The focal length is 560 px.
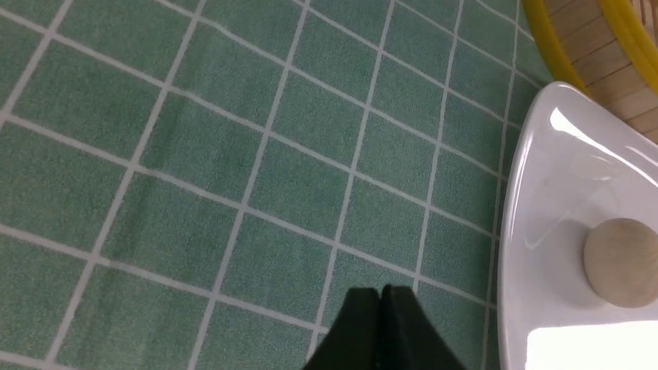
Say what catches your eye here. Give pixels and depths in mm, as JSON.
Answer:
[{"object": "plate", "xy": [555, 154], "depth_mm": 355}]

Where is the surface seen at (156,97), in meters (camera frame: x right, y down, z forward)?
(-0.073, -0.037, 0.246)

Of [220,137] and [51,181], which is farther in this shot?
[220,137]

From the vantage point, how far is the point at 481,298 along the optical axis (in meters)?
0.30

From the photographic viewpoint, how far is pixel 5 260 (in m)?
0.20

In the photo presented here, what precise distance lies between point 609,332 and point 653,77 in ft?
0.53

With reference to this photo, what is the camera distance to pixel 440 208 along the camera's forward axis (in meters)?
0.31

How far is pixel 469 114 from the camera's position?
0.34 meters

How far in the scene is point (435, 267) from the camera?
0.29 m

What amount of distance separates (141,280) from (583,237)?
0.27 meters

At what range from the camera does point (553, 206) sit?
1.132 feet

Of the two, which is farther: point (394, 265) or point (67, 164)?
point (394, 265)

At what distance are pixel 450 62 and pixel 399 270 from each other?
13.9 cm

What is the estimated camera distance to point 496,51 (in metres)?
0.37

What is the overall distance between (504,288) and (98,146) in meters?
0.20

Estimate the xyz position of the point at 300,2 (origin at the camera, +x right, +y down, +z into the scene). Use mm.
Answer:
(-15, -96, 300)

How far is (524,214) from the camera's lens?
327mm

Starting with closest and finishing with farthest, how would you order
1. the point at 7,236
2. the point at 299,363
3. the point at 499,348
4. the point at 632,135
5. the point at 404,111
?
the point at 7,236 → the point at 299,363 → the point at 499,348 → the point at 404,111 → the point at 632,135
